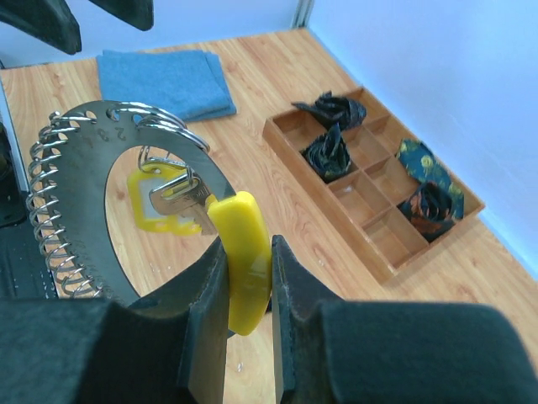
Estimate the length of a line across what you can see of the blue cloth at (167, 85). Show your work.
True size ~ 23.8 cm
Endpoints: (100, 86), (226, 85)
Size in pixels = sqrt((226 - 100)**2 + (86 - 85)**2) = 126 px
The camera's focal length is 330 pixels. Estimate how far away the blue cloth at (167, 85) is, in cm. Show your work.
Distance from the camera = focal length * true size / size in pixels = 330 * 23.8 / 126 = 62.3 cm
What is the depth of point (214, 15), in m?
0.786
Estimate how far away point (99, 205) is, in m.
0.122
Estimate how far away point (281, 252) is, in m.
0.112
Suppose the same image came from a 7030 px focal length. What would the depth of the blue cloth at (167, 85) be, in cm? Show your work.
Distance from the camera = focal length * true size / size in pixels = 7030 * 23.8 / 126 = 1327.9 cm
